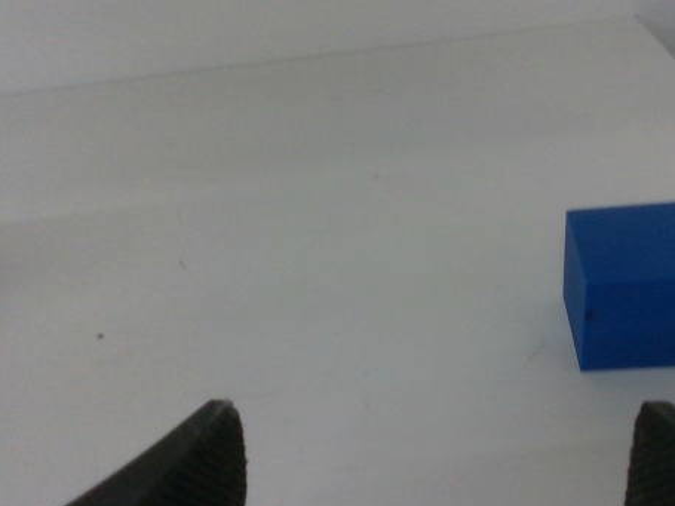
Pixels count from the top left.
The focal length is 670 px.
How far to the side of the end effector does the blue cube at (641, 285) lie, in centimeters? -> right by 8.4 cm
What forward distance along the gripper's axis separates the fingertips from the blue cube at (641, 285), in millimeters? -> around 138 mm
